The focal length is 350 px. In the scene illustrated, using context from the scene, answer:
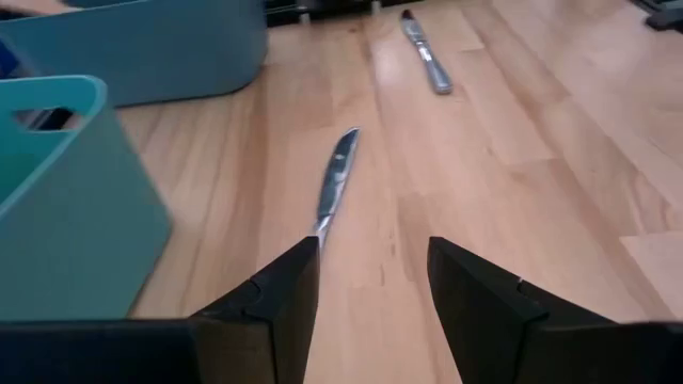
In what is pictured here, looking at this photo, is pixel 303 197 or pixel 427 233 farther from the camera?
pixel 303 197

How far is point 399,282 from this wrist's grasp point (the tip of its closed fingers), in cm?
12.4

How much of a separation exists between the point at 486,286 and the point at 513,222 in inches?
7.63

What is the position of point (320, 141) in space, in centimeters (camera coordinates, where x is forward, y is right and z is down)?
(33.0, -2.2, -5.2)

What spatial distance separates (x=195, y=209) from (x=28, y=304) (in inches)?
5.52

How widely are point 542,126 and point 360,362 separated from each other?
25.1cm

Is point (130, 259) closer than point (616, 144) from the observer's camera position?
Yes

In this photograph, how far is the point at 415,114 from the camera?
1.107ft

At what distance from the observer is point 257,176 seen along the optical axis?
31.1cm

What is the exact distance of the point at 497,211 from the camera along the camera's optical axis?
0.820 feet

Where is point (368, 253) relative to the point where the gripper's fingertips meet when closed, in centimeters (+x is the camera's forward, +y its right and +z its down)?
(13.3, 0.7, 2.1)

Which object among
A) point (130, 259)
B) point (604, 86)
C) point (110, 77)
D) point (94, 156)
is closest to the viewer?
point (94, 156)

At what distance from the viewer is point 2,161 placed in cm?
27.8

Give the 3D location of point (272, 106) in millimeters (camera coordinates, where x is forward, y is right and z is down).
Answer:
(383, -79, -99)

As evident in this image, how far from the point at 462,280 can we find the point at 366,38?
1.432 feet

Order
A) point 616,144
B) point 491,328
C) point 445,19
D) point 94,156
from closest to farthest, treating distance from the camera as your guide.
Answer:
point 491,328, point 94,156, point 616,144, point 445,19

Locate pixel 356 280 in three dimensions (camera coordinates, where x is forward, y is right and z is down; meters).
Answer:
(0.230, 0.008, 0.056)

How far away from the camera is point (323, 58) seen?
43.8cm

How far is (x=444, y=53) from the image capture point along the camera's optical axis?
403 millimetres

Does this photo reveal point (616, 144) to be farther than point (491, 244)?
Yes

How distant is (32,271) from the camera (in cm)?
16.3

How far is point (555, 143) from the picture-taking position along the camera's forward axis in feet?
0.939

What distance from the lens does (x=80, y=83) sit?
227 mm

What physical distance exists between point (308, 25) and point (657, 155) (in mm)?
441

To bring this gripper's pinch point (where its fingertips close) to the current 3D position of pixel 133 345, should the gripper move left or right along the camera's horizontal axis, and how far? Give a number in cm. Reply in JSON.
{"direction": "left", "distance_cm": 3.2}

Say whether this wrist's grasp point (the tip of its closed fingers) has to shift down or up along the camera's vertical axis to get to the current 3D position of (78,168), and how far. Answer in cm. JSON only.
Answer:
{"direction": "up", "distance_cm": 3.4}

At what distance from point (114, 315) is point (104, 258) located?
0.040 metres
